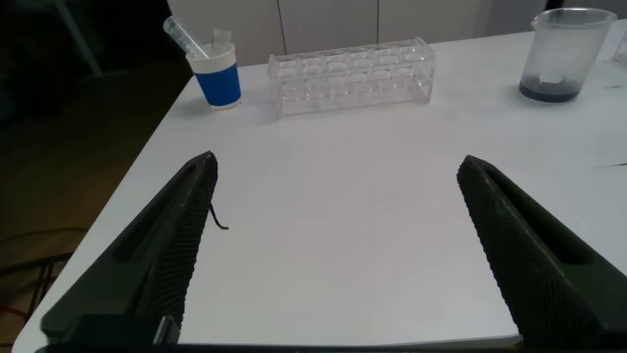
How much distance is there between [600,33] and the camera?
376 mm

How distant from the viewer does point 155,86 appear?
2.704m

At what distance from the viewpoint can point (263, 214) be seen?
0.342 m

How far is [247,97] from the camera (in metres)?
0.561

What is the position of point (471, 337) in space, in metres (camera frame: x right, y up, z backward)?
(0.118, -0.117, -0.225)

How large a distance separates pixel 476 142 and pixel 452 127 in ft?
0.134

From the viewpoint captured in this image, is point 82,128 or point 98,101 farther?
point 98,101

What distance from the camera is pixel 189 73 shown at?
111.98 inches

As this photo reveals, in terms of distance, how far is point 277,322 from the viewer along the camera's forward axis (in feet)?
0.828

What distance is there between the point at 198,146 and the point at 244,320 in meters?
0.279

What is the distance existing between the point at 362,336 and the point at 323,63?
1.242 ft

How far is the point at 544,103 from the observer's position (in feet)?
1.434

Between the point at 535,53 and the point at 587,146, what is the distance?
144 mm

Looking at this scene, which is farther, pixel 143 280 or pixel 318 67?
pixel 318 67

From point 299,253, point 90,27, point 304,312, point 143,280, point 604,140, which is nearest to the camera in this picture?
point 143,280

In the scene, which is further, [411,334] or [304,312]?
[304,312]

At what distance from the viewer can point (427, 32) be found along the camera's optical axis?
121.2cm

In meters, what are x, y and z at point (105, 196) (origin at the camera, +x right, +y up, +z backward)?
(-1.073, -0.113, -1.666)

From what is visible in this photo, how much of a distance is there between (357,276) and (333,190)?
108 millimetres

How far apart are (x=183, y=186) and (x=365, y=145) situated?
33.9 cm

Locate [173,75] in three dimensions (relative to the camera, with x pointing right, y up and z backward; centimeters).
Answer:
(-119.9, 89.0, -282.4)

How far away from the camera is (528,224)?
0.280ft

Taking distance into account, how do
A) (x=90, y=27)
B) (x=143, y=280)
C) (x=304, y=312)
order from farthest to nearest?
(x=90, y=27), (x=304, y=312), (x=143, y=280)
